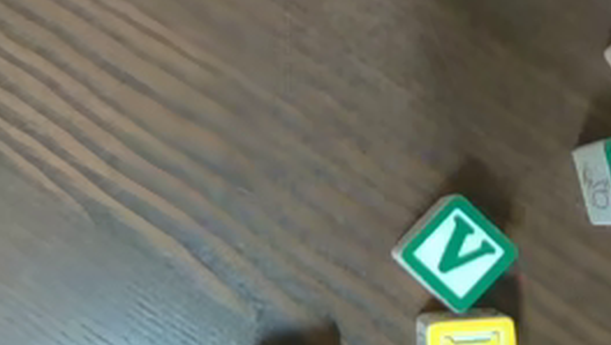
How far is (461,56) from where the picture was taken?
0.967 ft

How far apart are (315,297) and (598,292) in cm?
10.7

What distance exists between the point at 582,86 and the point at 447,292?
0.100 metres

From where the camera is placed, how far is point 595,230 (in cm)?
28.9

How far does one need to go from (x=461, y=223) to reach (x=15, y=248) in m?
0.171

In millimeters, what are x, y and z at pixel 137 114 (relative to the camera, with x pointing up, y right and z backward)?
(22, -66, -294)

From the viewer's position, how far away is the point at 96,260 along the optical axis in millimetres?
290

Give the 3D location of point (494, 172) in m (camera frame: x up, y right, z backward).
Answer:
(0.000, 0.072, -0.291)

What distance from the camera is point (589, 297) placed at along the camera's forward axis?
0.287 metres

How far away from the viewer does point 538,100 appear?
29.3 centimetres

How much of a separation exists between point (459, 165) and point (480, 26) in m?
0.054

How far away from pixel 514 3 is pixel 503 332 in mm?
126

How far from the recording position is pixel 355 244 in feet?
0.950

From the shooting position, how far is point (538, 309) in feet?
0.942

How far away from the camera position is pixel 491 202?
29.0cm

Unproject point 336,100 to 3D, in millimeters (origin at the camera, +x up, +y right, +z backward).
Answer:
(27, 12, -294)

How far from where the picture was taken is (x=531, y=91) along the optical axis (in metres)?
0.293

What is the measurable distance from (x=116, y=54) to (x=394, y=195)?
12.2 cm
